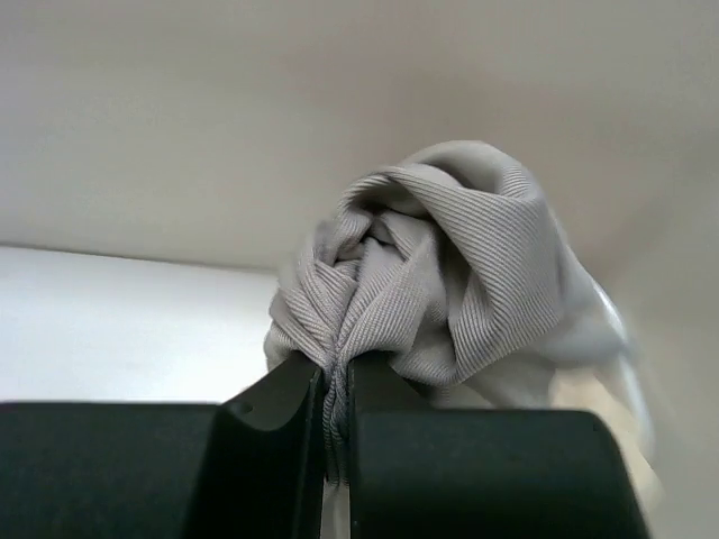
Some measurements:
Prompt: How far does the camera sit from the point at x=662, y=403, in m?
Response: 0.507 m

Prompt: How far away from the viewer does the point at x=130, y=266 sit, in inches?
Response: 26.2 in

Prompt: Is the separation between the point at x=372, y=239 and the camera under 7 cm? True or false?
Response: False

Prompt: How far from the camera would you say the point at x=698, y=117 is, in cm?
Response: 44.9 cm

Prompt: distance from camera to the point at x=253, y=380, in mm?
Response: 610 mm

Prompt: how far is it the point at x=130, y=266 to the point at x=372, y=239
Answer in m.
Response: 0.634 m

